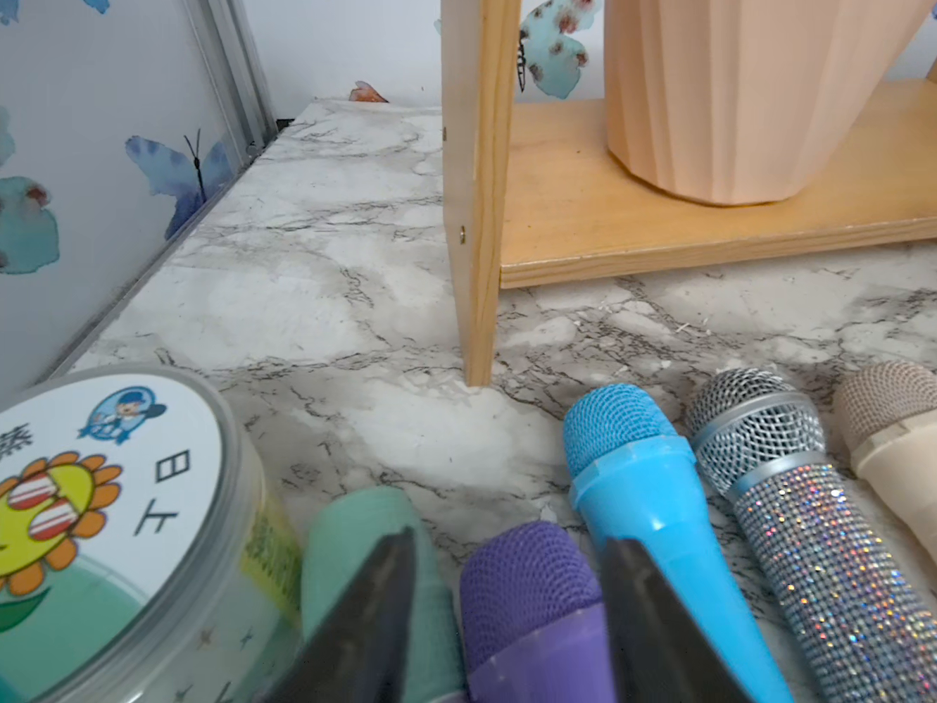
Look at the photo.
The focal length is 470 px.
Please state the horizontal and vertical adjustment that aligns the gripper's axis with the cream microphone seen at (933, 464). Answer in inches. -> To line the gripper up with the cream microphone seen at (933, 464) in its own frame, it should move 6.2 inches to the right and 1.8 inches down.
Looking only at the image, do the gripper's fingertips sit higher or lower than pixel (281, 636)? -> The gripper's fingertips are higher in the image.
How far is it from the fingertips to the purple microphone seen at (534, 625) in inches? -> 2.0 inches away.
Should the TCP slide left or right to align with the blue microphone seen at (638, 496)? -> It's right for the blue microphone seen at (638, 496).
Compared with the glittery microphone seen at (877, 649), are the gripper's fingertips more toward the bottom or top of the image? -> The gripper's fingertips are nearer the top of the image than the glittery microphone seen at (877, 649).
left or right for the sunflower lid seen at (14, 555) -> I'm going with left.
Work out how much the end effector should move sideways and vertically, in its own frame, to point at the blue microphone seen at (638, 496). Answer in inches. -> In the tool frame, pointing the fingers straight at the blue microphone seen at (638, 496) calls for a shift of 1.8 inches to the right and 1.8 inches down.
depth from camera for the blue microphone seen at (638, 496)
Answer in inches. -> I'd say 6.5 inches.
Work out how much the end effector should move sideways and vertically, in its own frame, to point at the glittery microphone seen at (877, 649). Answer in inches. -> The gripper should go 4.3 inches to the right and 2.5 inches down.
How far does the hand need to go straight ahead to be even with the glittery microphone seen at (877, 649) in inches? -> About 0.7 inches, forward only.
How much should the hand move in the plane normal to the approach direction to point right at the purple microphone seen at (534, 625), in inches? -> The alignment correction needed for the purple microphone seen at (534, 625) in gripper coordinates is 0.3 inches to the right and 1.9 inches down.
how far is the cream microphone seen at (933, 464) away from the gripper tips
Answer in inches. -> It measures 7.0 inches.
